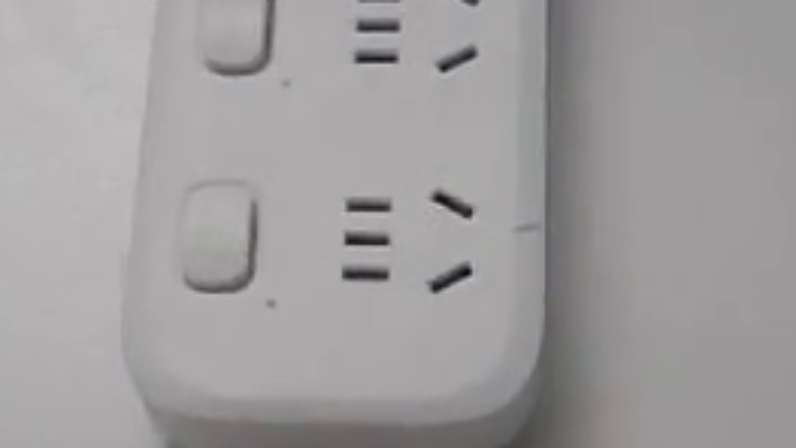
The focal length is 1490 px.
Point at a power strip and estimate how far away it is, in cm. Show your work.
Pixel: (337, 286)
Opposite edges: (152, 85), (543, 90)
Span in pixels = sqrt((543 - 152)^2 + (90 - 85)^2) = 391 px
Physical span: about 6.9 cm
Depth = focal length * physical span / span in pixels = 1490 * 6.9 / 391 = 26.3 cm
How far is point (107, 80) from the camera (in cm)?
29.6
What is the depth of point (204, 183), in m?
0.25
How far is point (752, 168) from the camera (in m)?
0.28
